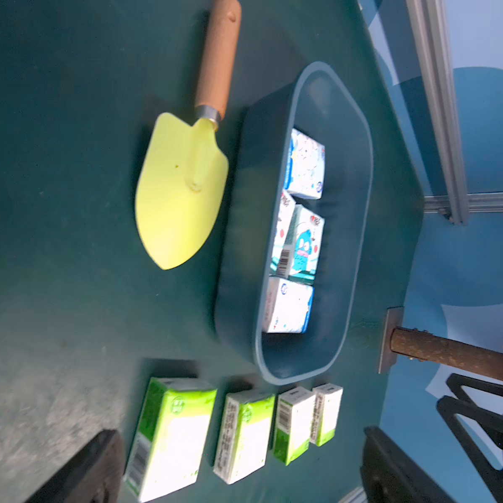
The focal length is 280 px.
Operator: sideways move needed to align with the yellow-green trowel at pixel <180, 187> in centimetres? A rough figure will do. Digits only. Use signs: + is right.
Robot: -5
Operator: fingers to the blue-grey storage box at pixel <237, 262> how far
Measure in centimetres. A rough figure will do. Digits only.
Robot: 14
Operator: What's the along-axis gap between the gripper tips and the yellow-green trowel at pixel <180, 187> in centimetres? A rough figure will do. Digits only.
Robot: 14
